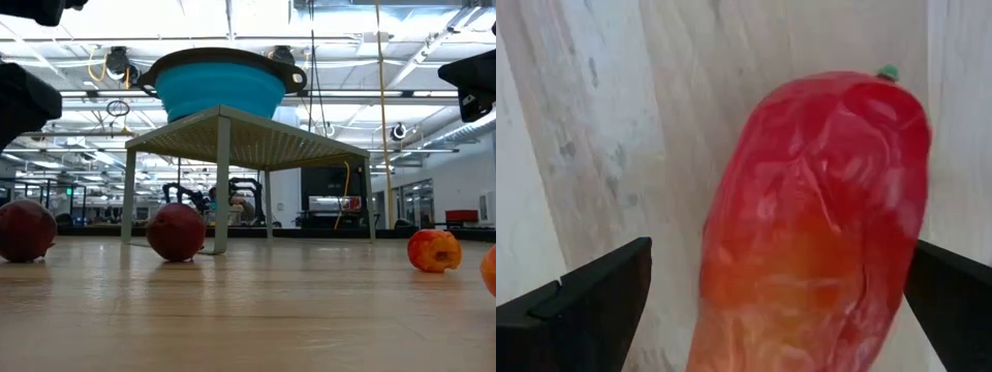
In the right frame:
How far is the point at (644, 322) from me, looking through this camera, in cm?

13.7 centimetres

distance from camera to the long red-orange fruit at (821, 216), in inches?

3.2 inches

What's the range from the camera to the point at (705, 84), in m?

0.116 metres

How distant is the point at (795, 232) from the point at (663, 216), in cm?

6.2 centimetres

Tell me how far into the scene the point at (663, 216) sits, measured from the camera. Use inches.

5.0 inches

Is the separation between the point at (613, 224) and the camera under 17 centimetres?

Yep

